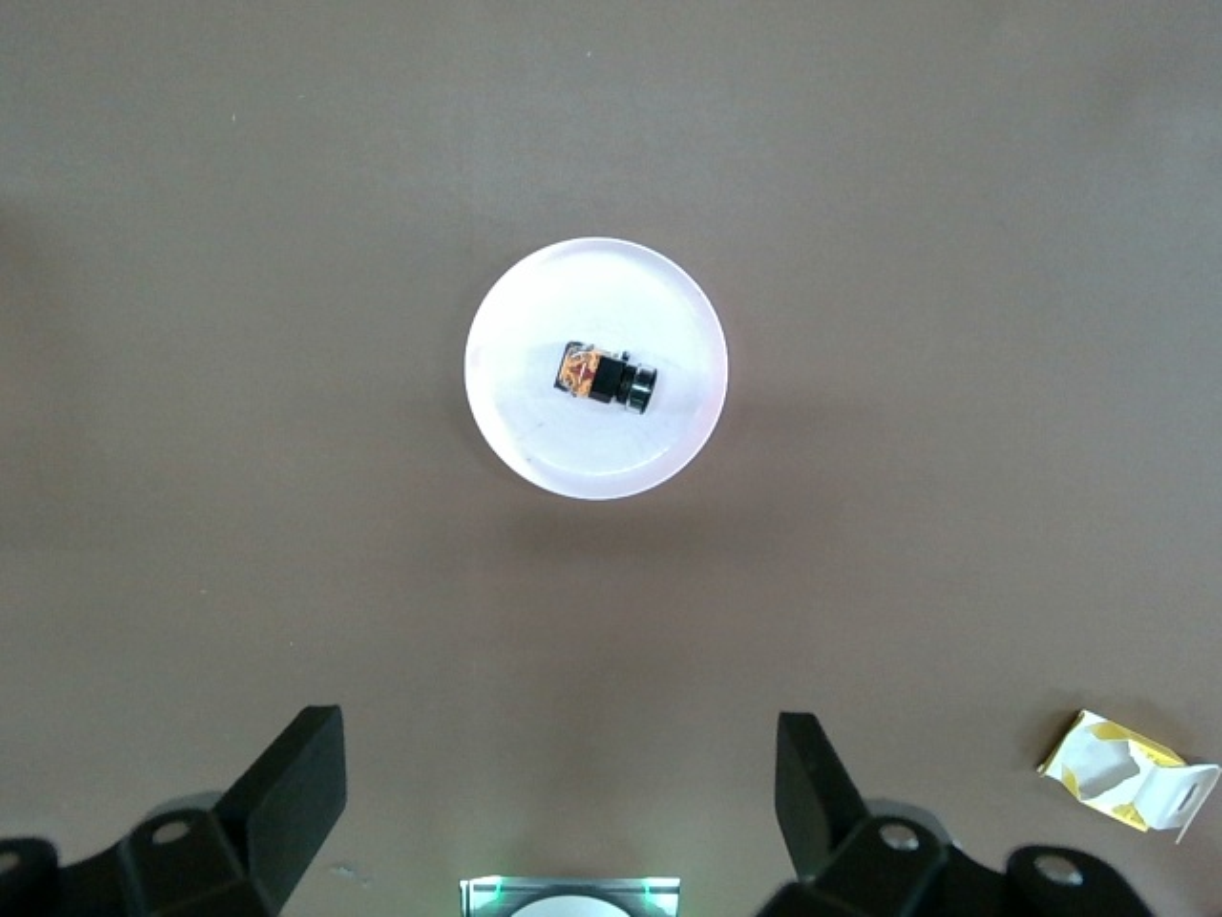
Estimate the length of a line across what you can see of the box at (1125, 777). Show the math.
Actual size ≈ 7.0 cm
Edge pixels: (1110, 815), (1142, 738)
Size in pixels = √((1142 − 1110)² + (815 − 738)²) = 83 px
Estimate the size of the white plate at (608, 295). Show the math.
Actual size ≈ 18.3 cm
Edge pixels: (466, 368), (726, 368)
Size in pixels = 726 − 466 = 260 px
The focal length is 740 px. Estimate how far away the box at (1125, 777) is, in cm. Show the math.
Depth = focal length × actual size ÷ size in pixels = 740 × 7.0 ÷ 83 = 62.4 cm
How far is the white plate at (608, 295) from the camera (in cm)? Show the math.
Depth = focal length × actual size ÷ size in pixels = 740 × 18.3 ÷ 260 = 52.1 cm
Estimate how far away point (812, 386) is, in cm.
54.2
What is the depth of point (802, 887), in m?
0.090
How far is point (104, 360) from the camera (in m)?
0.532
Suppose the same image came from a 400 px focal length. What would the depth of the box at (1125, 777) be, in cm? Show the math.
Depth = focal length × actual size ÷ size in pixels = 400 × 7.0 ÷ 83 = 33.7 cm
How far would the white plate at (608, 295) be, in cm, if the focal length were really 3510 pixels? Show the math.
Depth = focal length × actual size ÷ size in pixels = 3510 × 18.3 ÷ 260 = 247.1 cm
